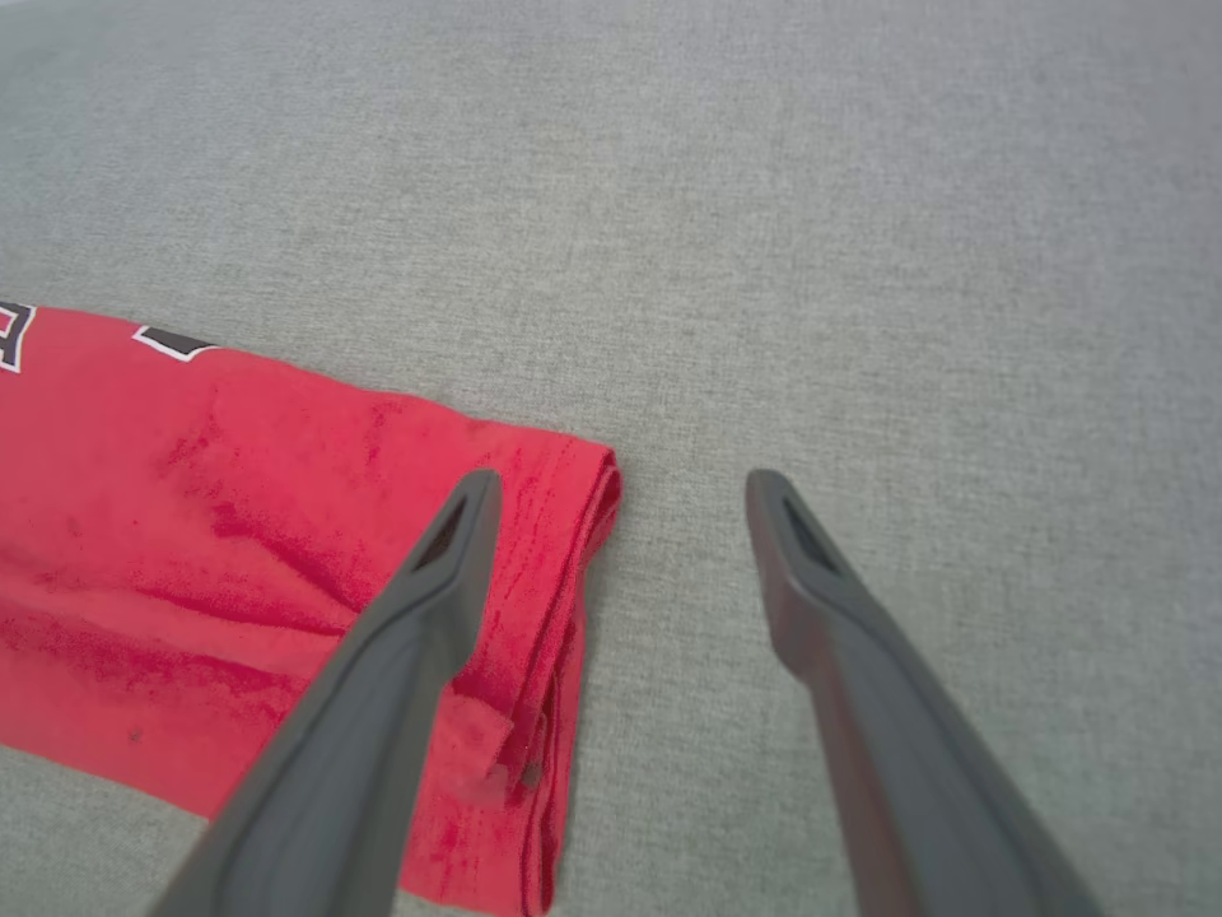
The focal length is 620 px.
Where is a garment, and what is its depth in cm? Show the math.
Location: (121, 535)
Edge pixels: (124, 783), (235, 350)
Size in pixels = √((235 - 124)² + (783 - 350)²) = 447 px
Real size ≈ 13.2 cm
Distance = focal length × real size / size in pixels = 620 × 13.2 / 447 = 18.3 cm
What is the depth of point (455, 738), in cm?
14.5
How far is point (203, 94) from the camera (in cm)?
29.6
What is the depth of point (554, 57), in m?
0.265
